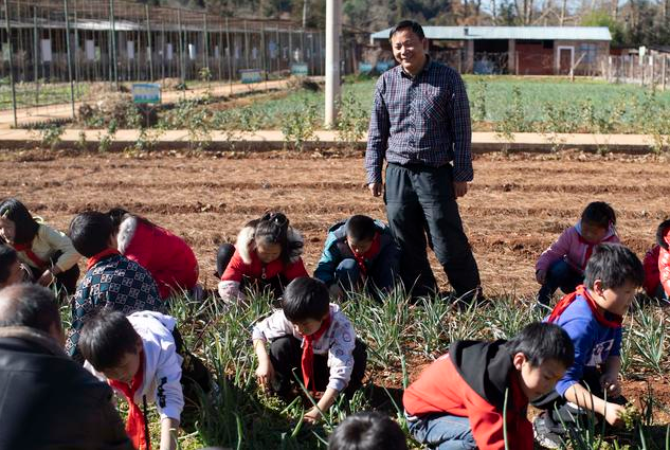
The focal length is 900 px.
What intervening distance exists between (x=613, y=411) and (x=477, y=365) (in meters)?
0.55

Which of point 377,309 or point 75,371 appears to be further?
point 377,309

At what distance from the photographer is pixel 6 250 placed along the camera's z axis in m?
4.35

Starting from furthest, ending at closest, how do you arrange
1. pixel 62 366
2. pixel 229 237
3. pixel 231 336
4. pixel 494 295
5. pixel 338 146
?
pixel 338 146, pixel 229 237, pixel 494 295, pixel 231 336, pixel 62 366

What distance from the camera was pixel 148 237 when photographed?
16.7 feet

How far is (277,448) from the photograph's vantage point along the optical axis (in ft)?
11.5

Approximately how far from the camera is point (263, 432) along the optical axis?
11.8 ft

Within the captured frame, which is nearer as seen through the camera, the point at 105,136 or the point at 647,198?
the point at 647,198

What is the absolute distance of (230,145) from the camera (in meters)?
12.1

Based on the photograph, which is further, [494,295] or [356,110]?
[356,110]

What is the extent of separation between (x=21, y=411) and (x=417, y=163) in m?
3.52

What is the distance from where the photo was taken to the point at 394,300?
4.55m

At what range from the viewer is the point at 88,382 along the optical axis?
87.4 inches

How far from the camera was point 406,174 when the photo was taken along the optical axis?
5375 millimetres

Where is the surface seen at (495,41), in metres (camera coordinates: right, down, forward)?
(10.19, -11.59, 56.91)

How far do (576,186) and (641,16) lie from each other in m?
66.1

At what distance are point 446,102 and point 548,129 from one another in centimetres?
786

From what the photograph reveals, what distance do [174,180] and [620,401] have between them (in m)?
7.21

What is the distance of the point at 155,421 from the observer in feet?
12.8

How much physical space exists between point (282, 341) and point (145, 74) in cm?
3020

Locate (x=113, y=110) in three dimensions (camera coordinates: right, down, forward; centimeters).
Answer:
(-381, -197, 1546)

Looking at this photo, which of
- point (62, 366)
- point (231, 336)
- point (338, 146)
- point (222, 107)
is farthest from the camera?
point (222, 107)

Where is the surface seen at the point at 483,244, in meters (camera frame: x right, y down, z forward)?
(1.19, 0.15, 7.23)
